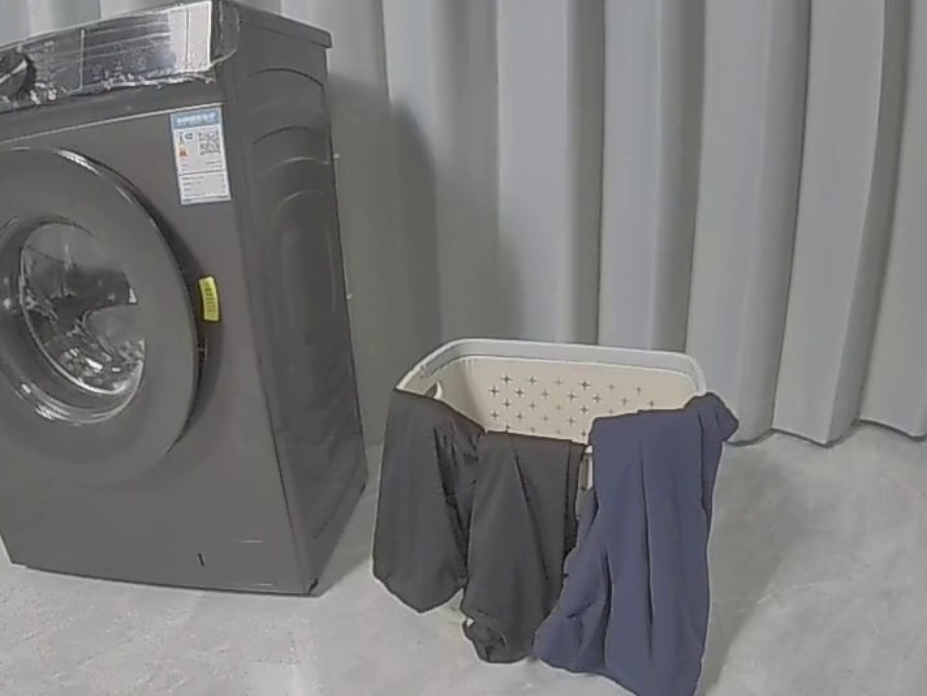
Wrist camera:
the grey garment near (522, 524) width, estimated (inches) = 5
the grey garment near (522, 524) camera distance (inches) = 31
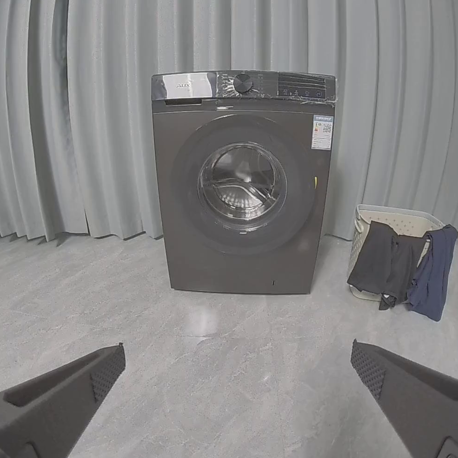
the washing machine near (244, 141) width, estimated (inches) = 23
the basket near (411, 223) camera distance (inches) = 38
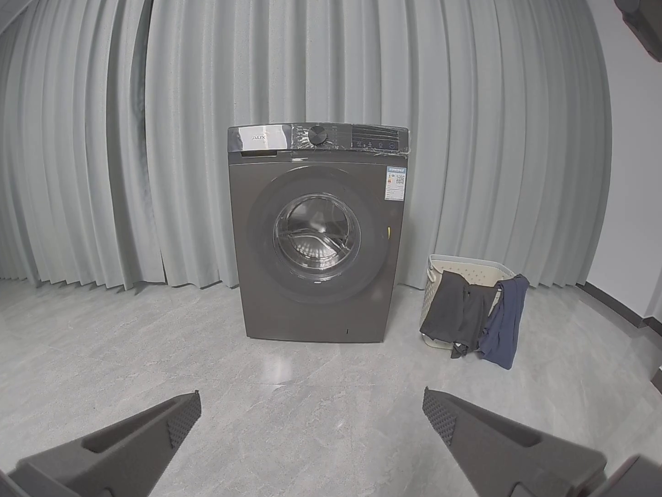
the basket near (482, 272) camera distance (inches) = 38
